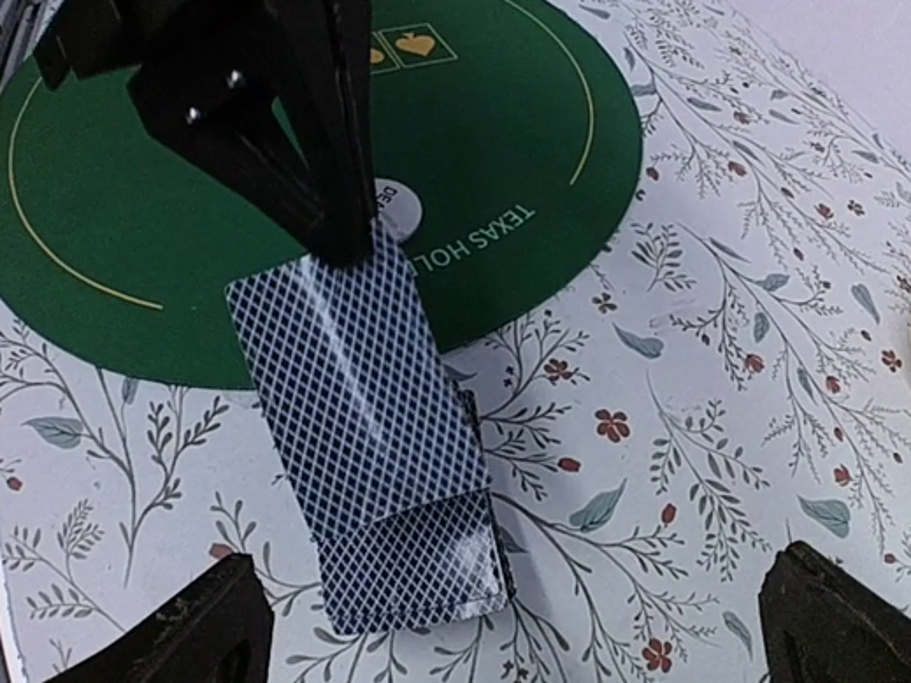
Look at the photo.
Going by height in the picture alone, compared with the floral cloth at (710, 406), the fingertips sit lower.
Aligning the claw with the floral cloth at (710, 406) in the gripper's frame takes 9.8 cm right and 8.5 cm down.
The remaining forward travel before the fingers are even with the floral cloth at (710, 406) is 16.3 cm.
